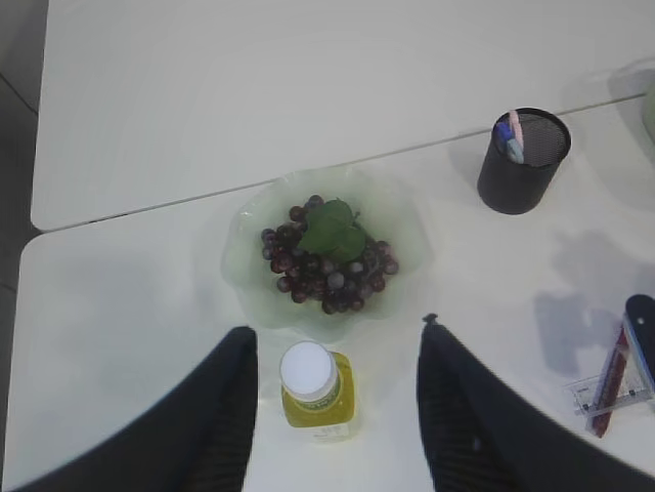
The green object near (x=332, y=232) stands 0.079 meters high.
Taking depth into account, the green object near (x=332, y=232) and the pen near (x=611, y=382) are 0.323 meters apart.
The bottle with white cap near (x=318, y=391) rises 0.201 meters from the table.
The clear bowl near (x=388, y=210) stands 0.047 meters high.
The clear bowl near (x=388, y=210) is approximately 0.245 meters in width.
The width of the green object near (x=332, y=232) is 0.069 meters.
